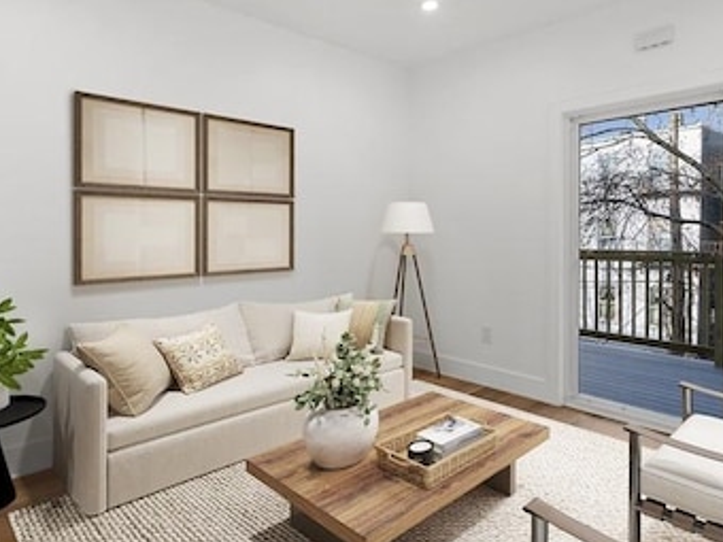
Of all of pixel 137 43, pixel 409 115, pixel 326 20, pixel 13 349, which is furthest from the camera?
pixel 409 115

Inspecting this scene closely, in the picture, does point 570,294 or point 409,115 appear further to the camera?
point 409,115

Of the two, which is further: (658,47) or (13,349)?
(658,47)

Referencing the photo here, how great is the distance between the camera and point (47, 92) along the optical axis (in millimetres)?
2587

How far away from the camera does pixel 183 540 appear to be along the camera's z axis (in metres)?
2.09

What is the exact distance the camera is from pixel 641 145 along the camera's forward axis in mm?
3672

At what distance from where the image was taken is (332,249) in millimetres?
4219

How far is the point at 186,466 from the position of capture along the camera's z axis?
2522mm

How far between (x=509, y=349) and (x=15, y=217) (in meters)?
3.46

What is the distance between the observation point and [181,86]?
10.3 feet

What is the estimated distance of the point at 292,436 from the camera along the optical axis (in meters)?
2.98

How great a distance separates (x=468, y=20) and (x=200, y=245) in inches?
97.9

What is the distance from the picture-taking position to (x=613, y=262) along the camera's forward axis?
156 inches

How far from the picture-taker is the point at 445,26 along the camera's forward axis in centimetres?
379

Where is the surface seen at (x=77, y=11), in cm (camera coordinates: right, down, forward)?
(-160, -145, 267)

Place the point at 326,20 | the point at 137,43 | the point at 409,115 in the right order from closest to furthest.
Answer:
the point at 137,43, the point at 326,20, the point at 409,115

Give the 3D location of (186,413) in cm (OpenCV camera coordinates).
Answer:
(-88, 70, 250)

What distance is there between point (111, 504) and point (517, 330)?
2.98 meters

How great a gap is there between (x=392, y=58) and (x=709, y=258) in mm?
2833

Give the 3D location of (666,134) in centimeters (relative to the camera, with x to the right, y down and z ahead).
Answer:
(200, -92, 354)

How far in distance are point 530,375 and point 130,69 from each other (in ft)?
11.4

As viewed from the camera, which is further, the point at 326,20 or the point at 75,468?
the point at 326,20

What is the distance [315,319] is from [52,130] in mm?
1952
